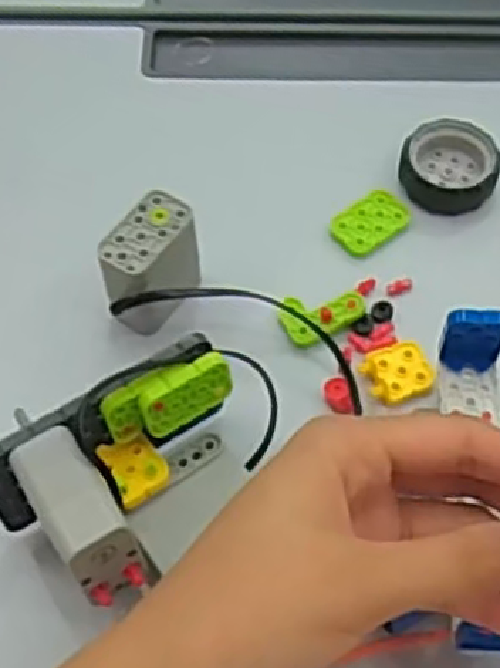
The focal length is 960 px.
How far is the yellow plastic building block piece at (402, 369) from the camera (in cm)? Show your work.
Endpoints: (370, 392), (433, 366)
True size ~ 3.1 cm
Apparent size = sqrt((433 - 370)**2 + (392 - 366)**2) = 68 px
Distance = focal length * true size / apparent size = 960 * 3.1 / 68 = 43.8 cm
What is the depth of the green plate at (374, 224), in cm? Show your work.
Endpoints: (339, 245), (402, 201)
True size ~ 3.8 cm
Apparent size = sqrt((402 - 339)**2 + (245 - 201)**2) = 77 px
Distance = focal length * true size / apparent size = 960 * 3.8 / 77 = 47.4 cm
